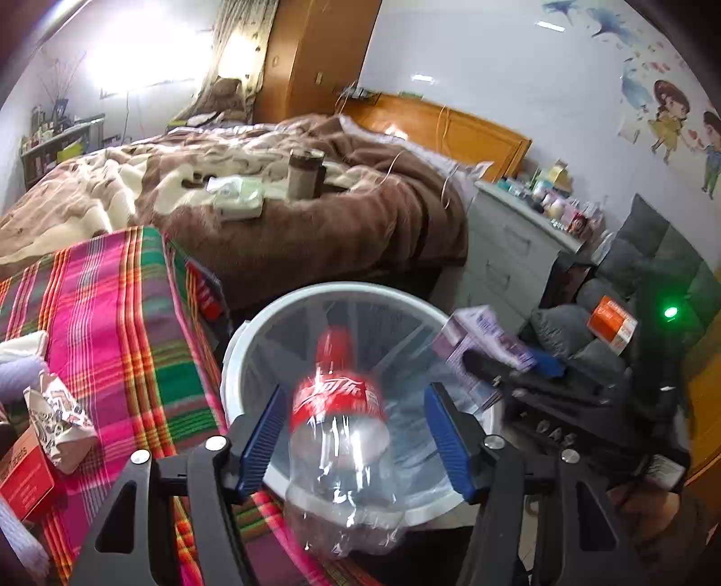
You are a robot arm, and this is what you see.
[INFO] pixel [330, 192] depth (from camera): 67.2 centimeters
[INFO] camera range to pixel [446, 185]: 79.5 centimeters
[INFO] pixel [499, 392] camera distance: 16.0 centimeters
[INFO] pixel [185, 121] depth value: 143.4 centimeters
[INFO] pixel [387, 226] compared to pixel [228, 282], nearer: pixel [228, 282]
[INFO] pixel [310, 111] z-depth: 154.7 centimeters
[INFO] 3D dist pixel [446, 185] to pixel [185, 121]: 206.5 centimeters
